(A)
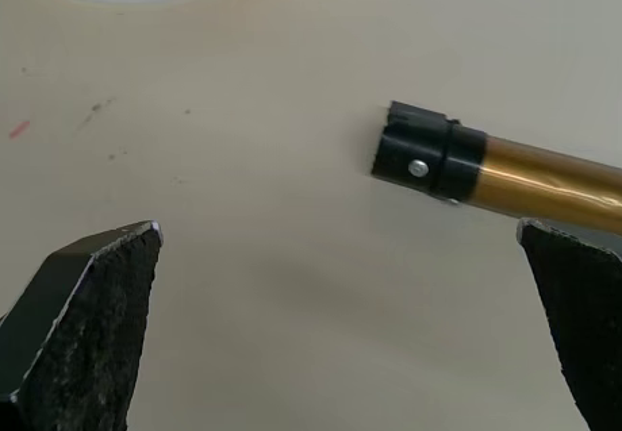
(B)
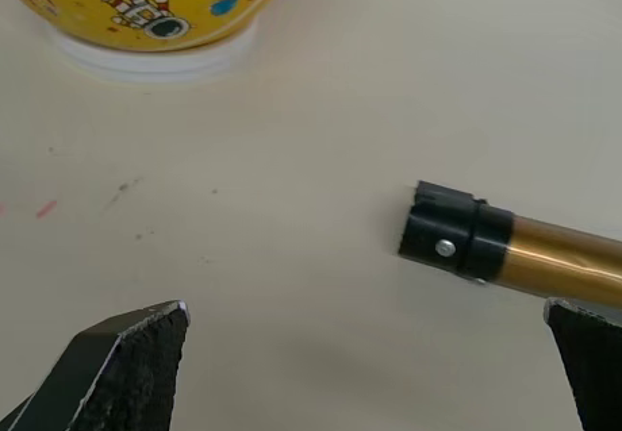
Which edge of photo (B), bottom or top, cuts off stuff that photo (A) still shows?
Bottom

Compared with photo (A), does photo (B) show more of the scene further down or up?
Up

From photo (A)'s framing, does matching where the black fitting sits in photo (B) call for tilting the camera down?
No

